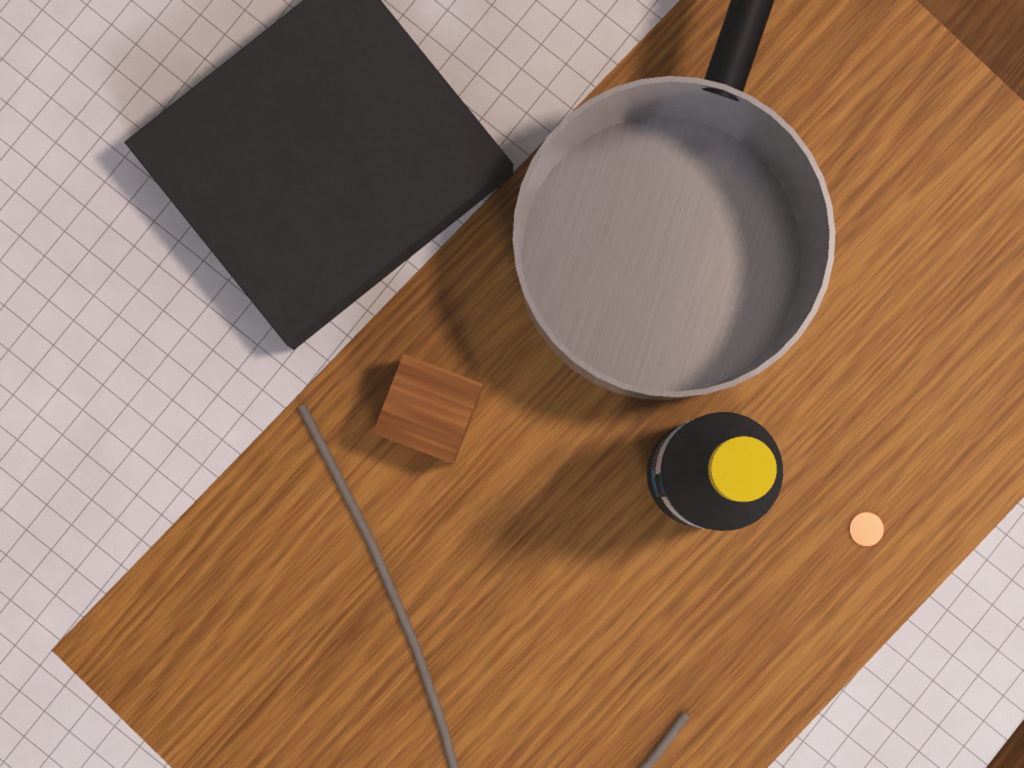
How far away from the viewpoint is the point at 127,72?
1.23 meters

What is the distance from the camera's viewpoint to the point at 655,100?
1181 millimetres

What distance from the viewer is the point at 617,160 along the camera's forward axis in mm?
1226

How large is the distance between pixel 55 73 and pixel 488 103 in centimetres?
24.9

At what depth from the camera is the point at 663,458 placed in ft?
3.61

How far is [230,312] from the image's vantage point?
122.5 cm

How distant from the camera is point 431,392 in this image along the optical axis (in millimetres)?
1176

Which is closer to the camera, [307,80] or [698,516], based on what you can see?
[698,516]

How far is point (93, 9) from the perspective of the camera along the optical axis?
4.049ft

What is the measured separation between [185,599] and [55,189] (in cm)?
24.5

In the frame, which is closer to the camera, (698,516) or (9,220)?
(698,516)

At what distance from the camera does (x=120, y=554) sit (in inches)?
47.96

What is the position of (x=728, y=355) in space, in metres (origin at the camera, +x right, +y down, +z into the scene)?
(0.123, -0.016, 1.220)

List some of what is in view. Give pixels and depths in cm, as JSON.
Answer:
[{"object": "box", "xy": [320, 160], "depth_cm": 118.6}, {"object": "cube", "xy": [428, 409], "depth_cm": 117.6}]

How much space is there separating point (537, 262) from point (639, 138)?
9.2cm

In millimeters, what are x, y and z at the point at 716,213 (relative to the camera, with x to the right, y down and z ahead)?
(116, -97, 1224)

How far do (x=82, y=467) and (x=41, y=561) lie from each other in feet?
0.19
